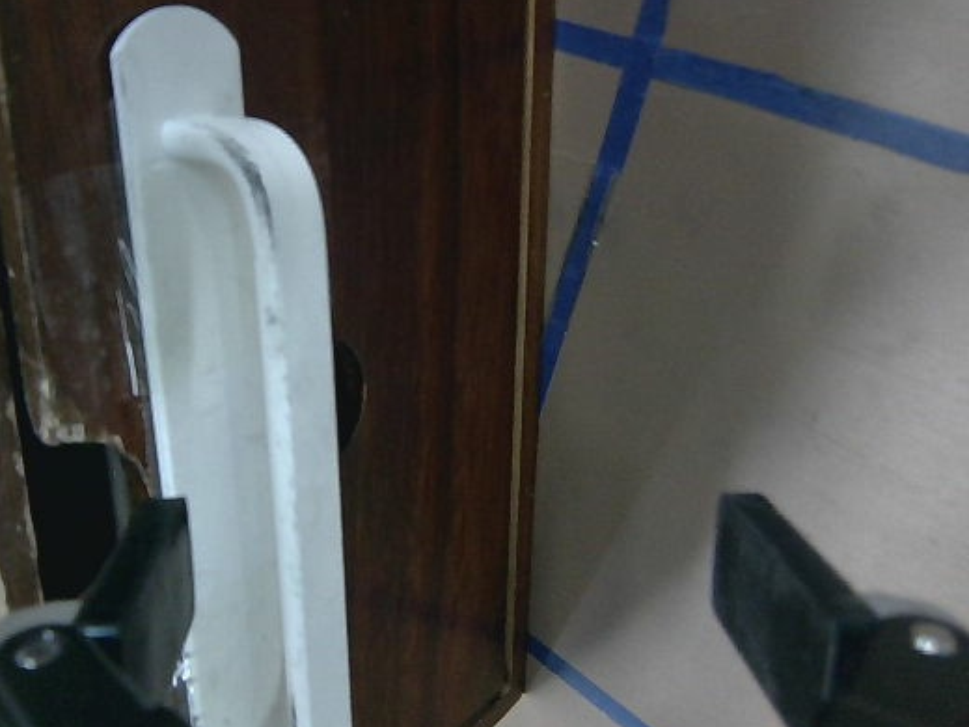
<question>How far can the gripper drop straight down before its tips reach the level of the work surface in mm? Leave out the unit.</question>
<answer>150</answer>
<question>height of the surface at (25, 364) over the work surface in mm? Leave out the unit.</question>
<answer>191</answer>
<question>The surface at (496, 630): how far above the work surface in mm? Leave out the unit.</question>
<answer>26</answer>
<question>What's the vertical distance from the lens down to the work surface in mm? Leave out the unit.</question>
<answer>262</answer>
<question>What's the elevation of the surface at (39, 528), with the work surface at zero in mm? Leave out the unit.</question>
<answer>193</answer>
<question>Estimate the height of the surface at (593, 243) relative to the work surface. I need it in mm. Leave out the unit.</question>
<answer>0</answer>
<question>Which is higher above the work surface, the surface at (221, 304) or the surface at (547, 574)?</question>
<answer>surface at (221, 304)</answer>
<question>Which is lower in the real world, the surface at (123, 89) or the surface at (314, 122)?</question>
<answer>surface at (314, 122)</answer>
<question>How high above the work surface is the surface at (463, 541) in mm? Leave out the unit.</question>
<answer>47</answer>
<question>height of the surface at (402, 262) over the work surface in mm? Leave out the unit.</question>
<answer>77</answer>
